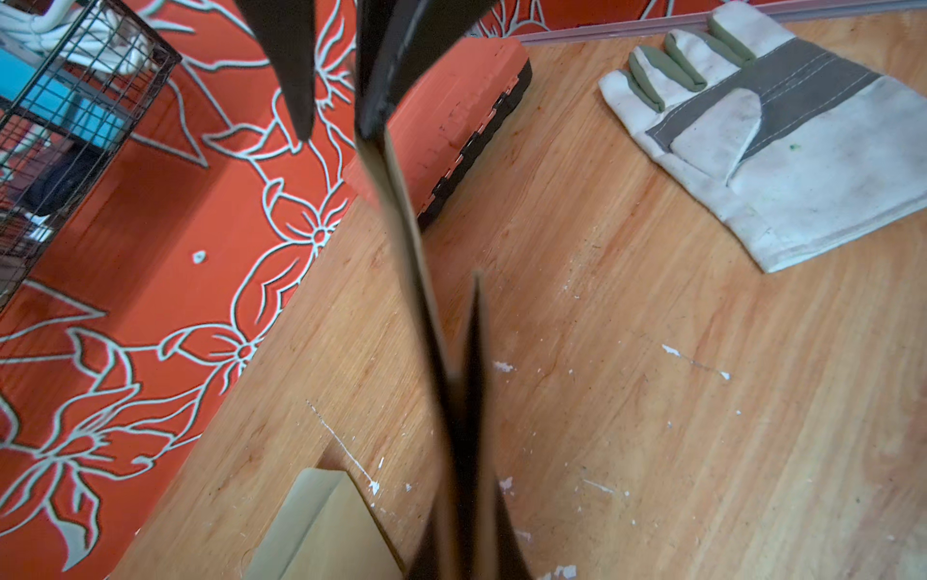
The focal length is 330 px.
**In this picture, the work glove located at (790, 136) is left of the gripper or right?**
Confirmed: right.

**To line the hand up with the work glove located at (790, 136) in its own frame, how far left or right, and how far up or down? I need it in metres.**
It's 0.223 m to the right and 0.070 m up.

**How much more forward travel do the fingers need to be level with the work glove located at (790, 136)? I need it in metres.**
Close to 0.180 m.

